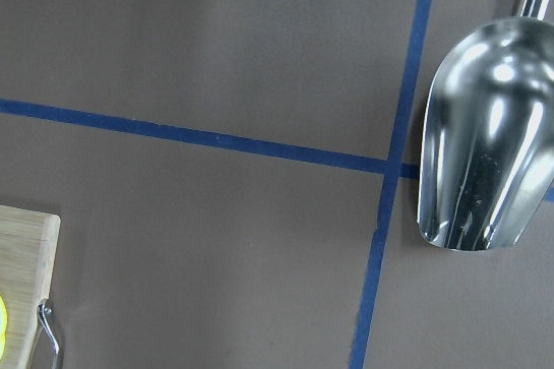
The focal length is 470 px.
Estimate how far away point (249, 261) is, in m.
0.341
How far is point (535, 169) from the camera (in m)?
0.301
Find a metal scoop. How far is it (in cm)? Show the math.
Location: (494, 148)
Endpoints: (489, 248), (501, 19)
Size in the image = √((501 - 489)² + (248 - 19)²) = 229 px
Physical size ≈ 14.4 cm
Distance from the camera = focal length × physical size / size in the image = 470 × 14.4 / 229 = 29.6 cm
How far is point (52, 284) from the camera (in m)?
0.347
